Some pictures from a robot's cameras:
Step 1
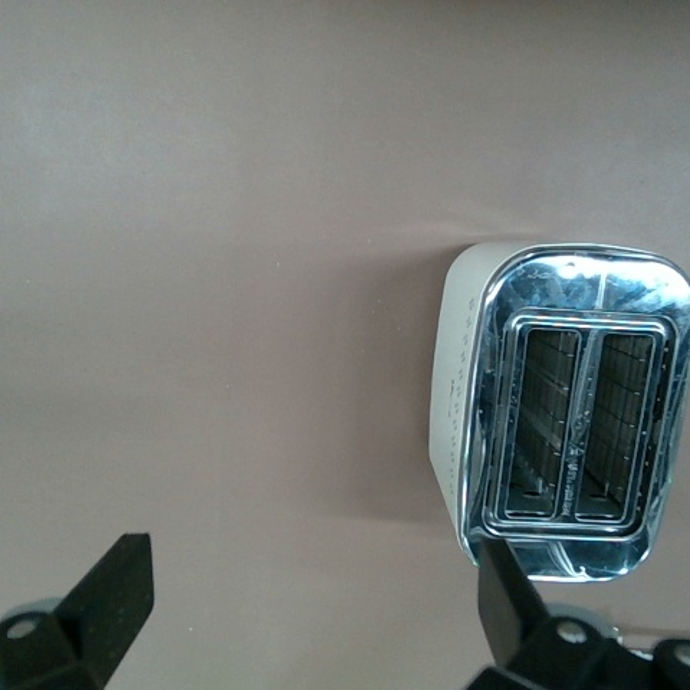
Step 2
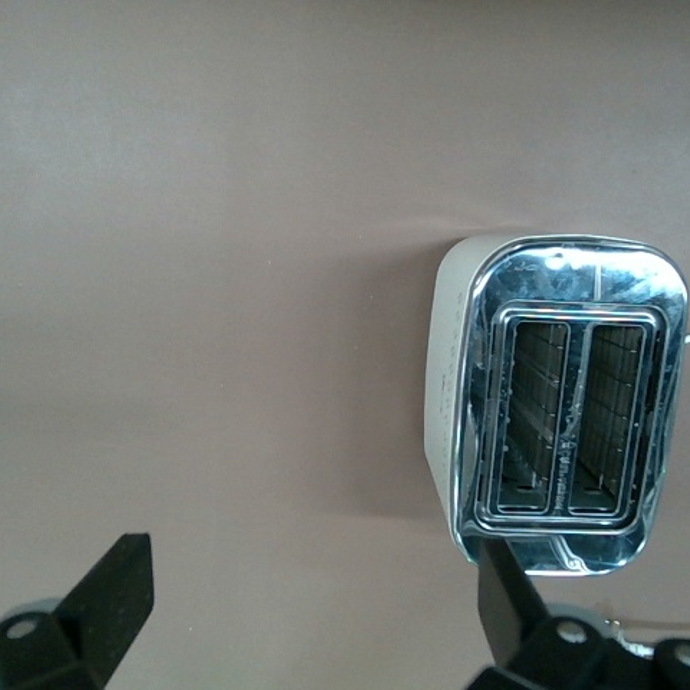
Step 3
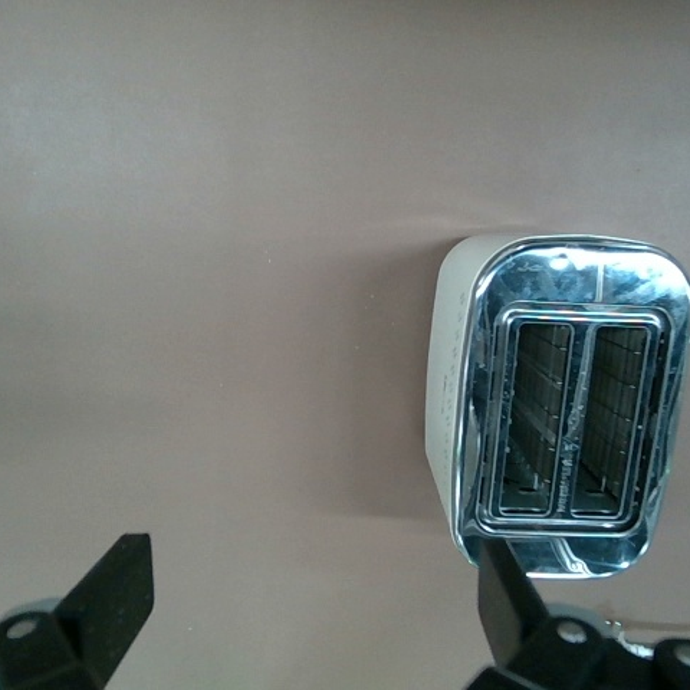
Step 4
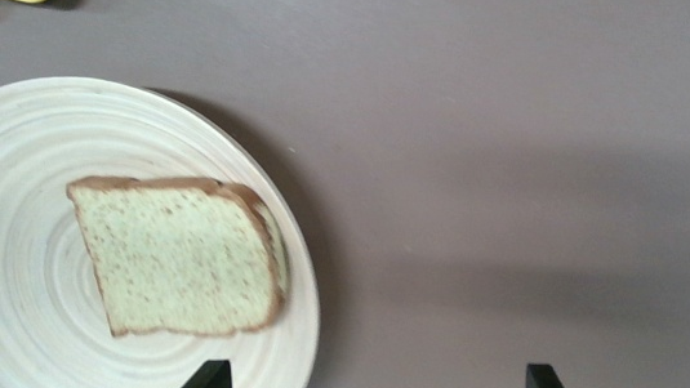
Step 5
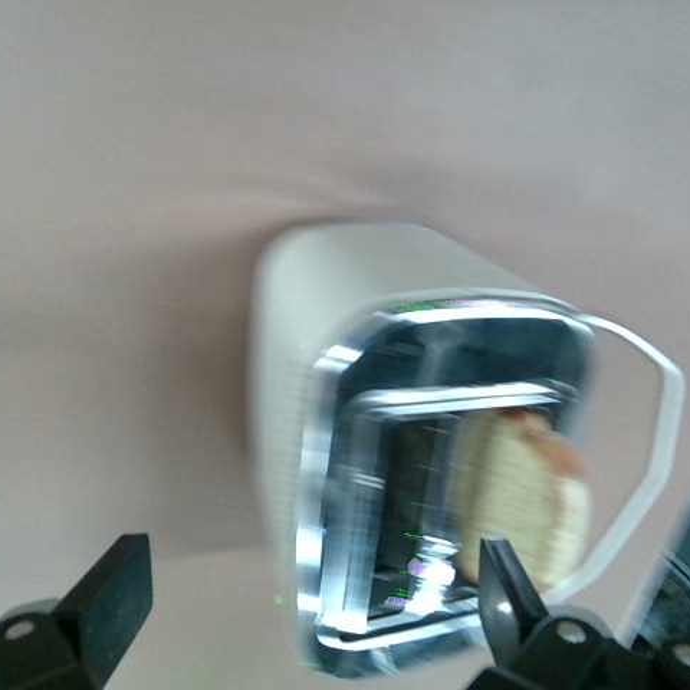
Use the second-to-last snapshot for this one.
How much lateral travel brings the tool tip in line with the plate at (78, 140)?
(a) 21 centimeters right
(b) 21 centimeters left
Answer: (b)
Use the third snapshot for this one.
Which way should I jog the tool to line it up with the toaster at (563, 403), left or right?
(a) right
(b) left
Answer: (a)
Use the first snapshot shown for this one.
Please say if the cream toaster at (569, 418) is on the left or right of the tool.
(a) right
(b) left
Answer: (a)
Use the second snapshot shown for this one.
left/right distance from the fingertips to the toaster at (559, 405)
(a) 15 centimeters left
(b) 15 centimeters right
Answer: (b)
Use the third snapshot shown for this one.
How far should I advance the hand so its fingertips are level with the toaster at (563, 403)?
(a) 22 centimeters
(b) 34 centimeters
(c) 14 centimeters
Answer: (a)
